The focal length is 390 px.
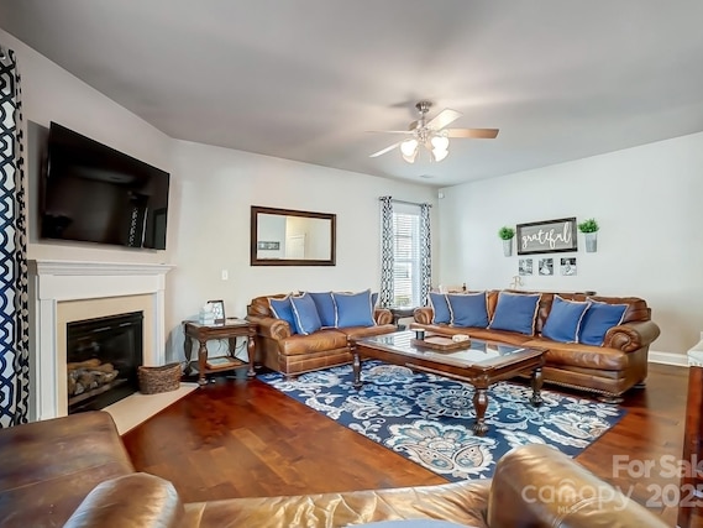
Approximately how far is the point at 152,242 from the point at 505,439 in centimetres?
346

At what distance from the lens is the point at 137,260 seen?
12.2ft

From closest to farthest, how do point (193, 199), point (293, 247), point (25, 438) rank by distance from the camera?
point (25, 438), point (193, 199), point (293, 247)

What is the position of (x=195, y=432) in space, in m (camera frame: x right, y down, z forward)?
(-1.11, 1.19, 2.76)

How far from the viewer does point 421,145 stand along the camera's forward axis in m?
3.64

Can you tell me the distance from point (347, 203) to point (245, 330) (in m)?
2.52

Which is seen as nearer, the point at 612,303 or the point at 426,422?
the point at 426,422

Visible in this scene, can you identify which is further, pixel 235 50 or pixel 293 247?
pixel 293 247

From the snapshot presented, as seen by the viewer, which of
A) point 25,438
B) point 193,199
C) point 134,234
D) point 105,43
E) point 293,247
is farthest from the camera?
point 293,247

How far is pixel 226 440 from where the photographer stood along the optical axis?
2622 mm

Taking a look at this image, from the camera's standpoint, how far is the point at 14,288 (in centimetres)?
205

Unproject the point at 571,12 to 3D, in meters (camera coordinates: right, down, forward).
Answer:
(1.23, -1.40, 2.21)

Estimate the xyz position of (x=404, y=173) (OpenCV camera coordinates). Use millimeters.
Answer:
(798, -1363, 5933)

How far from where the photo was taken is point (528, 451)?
1130 millimetres

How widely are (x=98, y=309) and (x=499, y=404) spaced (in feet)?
11.0

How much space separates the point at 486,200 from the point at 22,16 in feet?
18.9

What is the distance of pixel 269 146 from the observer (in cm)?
454

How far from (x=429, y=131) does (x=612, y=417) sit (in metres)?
2.63

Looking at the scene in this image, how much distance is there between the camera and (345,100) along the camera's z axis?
10.9 ft

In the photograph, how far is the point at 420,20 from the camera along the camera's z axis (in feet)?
7.43

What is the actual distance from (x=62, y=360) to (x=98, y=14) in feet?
7.33

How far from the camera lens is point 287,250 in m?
5.17

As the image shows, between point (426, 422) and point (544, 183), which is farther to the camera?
point (544, 183)
